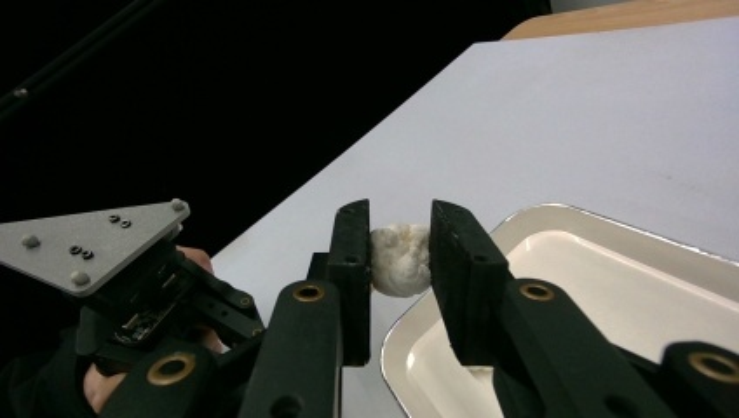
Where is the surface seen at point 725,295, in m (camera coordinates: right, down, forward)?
(0.154, 0.037, 0.162)

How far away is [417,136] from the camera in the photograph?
45.3 centimetres

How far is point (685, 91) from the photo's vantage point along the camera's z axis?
266 millimetres

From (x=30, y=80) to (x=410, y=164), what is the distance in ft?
3.21

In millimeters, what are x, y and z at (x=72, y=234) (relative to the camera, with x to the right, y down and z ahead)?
(-136, 12, 173)

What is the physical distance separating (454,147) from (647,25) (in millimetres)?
223

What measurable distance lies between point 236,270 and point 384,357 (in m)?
0.29

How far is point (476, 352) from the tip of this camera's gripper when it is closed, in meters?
0.04

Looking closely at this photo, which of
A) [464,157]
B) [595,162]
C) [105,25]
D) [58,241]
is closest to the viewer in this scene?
[58,241]

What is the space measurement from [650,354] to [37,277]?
26.4 cm

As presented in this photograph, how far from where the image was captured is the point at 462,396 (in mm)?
196

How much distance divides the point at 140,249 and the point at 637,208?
0.875 ft

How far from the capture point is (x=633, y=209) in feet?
0.72

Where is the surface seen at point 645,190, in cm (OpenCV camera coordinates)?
(16.6, -1.1, 22.6)

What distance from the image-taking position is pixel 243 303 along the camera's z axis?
0.718 feet

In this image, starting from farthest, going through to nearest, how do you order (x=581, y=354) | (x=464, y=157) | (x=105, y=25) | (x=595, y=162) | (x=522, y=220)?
(x=105, y=25) > (x=464, y=157) > (x=595, y=162) > (x=522, y=220) > (x=581, y=354)

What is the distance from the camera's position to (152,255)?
0.19m

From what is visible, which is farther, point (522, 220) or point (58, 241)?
point (522, 220)

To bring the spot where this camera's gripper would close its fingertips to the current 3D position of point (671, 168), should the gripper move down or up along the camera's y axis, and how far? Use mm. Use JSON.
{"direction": "up", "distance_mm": 31}

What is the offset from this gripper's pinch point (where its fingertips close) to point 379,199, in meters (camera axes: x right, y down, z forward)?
(0.002, -0.016, 0.282)

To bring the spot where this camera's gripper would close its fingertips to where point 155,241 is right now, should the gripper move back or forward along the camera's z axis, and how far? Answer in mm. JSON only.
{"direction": "forward", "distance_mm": 64}

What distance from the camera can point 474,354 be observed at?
78 mm

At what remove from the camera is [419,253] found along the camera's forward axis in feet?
0.32

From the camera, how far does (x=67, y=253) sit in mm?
166

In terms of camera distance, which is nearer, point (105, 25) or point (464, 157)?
point (464, 157)

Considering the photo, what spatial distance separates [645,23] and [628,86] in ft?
0.42

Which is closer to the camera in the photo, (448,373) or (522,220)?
(448,373)
